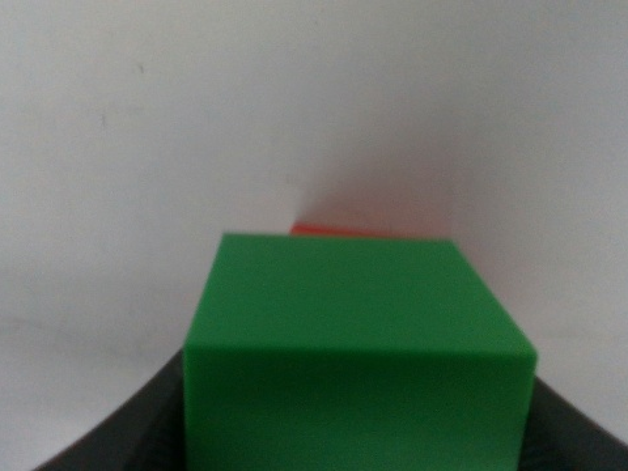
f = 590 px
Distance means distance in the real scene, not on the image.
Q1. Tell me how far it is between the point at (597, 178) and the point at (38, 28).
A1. 165mm

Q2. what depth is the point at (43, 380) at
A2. 190mm

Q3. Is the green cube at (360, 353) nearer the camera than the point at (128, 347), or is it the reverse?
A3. the green cube at (360, 353)

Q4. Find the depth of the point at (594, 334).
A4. 178mm

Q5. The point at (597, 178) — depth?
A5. 170mm

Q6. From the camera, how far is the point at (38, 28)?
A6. 170mm

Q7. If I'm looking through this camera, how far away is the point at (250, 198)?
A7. 175mm

